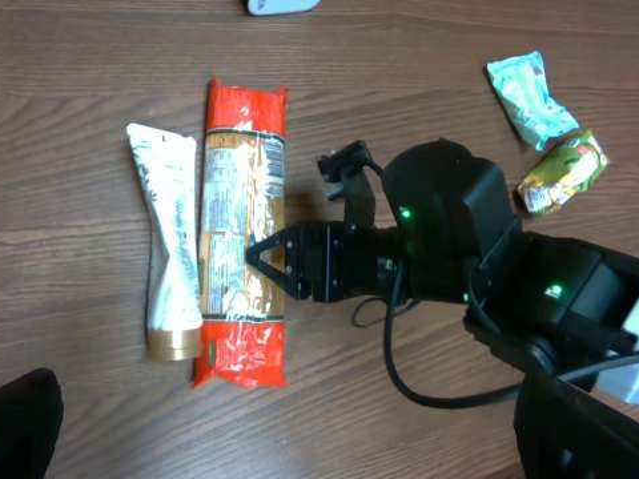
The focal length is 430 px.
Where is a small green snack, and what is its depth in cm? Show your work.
Position in the image: (567, 170)
Edges: (548, 154), (574, 193)
Size in the image = √((574 − 548)² + (193 − 154)²) = 47 px
True size ≈ 6.1 cm
Distance = focal length × true size / size in the image = 430 × 6.1 / 47 = 55.8 cm
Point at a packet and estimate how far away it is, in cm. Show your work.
Position in the image: (242, 300)
Edges: (239, 383), (242, 88)
Size in the image = √((242 − 239)² + (383 − 88)²) = 295 px
True size ≈ 28.5 cm
Distance = focal length × true size / size in the image = 430 × 28.5 / 295 = 41.5 cm
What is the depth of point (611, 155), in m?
0.624
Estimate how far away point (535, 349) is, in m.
0.250
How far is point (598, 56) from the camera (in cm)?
64.2
